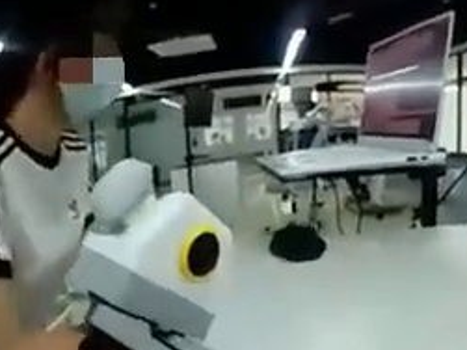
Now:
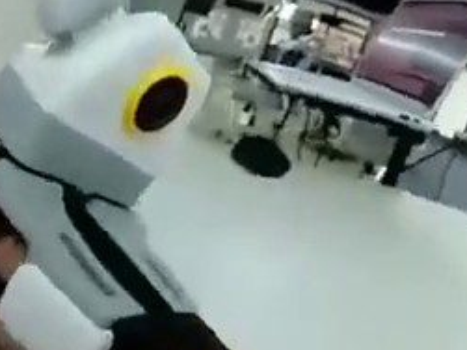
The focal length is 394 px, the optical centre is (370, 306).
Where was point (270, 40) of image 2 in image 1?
[280, 126]
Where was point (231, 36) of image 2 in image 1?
[243, 134]
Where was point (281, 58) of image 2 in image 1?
[298, 139]
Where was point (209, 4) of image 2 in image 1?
[208, 114]
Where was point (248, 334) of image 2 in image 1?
out of view
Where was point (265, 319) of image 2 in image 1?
out of view
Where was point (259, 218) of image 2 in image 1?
[308, 299]
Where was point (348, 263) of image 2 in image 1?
[397, 312]
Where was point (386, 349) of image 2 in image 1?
out of view
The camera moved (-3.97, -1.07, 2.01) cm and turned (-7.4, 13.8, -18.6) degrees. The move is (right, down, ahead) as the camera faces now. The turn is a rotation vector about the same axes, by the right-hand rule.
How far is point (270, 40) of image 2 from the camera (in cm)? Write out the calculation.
Match in image 1: (280, 126)
Lens distortion: too large to triangulate
Depth ≈ 413.4 cm
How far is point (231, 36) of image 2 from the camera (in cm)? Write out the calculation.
Match in image 1: (243, 134)
Lens distortion: too large to triangulate
Depth ≈ 397.6 cm
